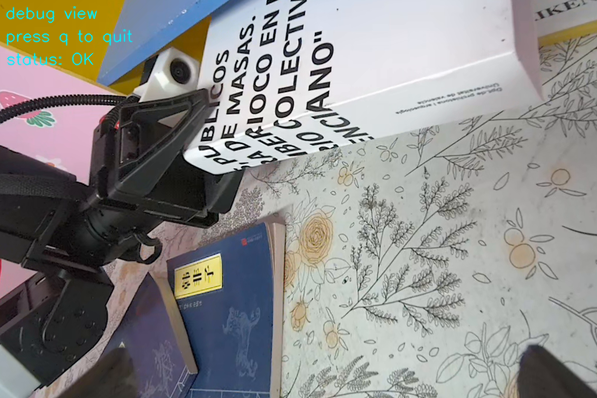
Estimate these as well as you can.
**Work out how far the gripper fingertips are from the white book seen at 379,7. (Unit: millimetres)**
142 mm

